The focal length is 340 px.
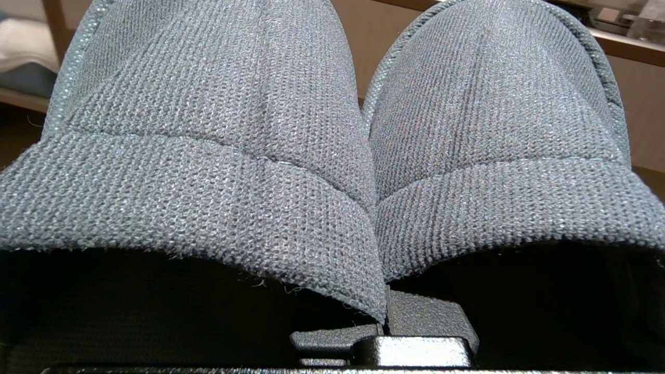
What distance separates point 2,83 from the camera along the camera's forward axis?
2.299 ft

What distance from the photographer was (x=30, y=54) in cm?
66.5

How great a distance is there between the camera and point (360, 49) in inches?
20.77

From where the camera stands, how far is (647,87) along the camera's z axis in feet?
1.611
